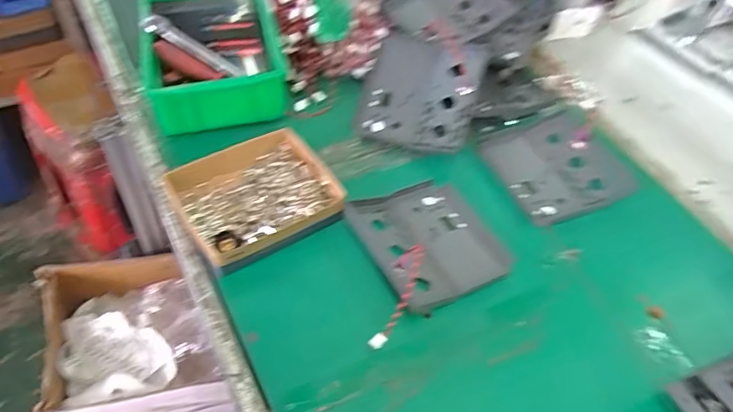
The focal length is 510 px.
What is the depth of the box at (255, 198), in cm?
60.8
